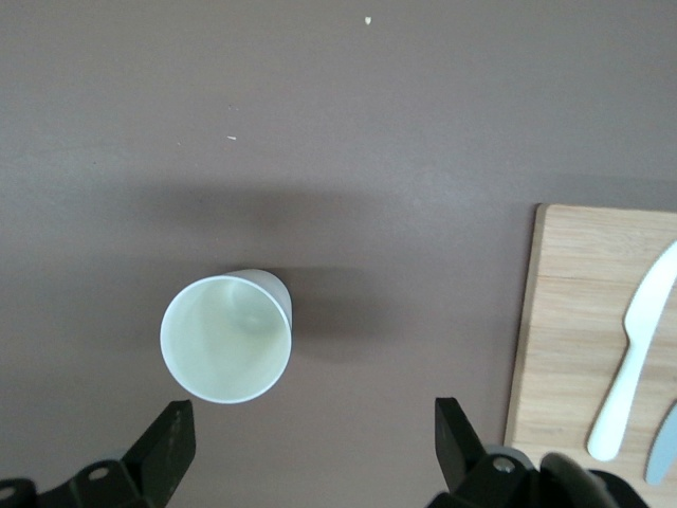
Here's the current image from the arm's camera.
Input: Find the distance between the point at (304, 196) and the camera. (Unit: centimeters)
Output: 30.0 cm
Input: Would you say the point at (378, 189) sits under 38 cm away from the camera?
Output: Yes
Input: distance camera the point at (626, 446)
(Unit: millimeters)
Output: 311 mm
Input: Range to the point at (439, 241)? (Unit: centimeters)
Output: 30.3 cm
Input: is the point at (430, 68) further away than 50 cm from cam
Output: No
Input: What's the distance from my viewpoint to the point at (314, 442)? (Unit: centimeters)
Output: 32.6 cm
